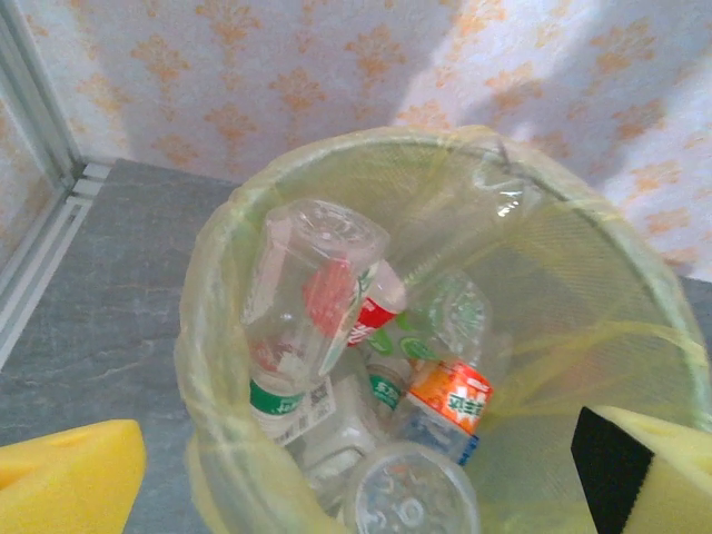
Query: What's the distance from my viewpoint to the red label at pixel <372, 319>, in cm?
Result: 29.8 centimetres
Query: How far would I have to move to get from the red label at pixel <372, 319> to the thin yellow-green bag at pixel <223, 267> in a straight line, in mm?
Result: 128 millimetres
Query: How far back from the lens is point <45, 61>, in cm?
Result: 46.3 centimetres
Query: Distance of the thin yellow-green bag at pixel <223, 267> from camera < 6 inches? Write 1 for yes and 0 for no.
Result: 0
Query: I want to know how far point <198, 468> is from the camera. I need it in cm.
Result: 16.0 centimetres
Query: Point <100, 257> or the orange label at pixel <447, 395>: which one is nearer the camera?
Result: the orange label at pixel <447, 395>
